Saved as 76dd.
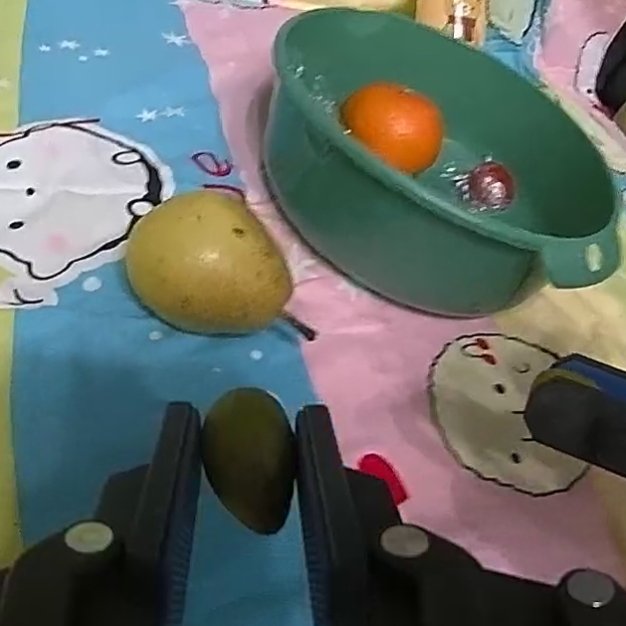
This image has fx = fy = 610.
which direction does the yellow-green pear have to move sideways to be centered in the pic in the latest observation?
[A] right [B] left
A
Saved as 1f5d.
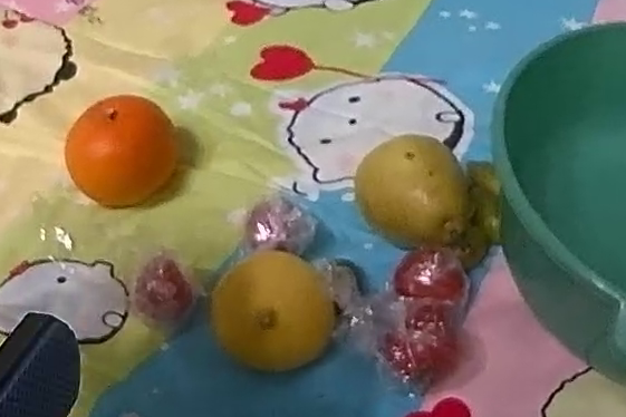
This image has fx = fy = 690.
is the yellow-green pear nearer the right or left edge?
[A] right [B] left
A
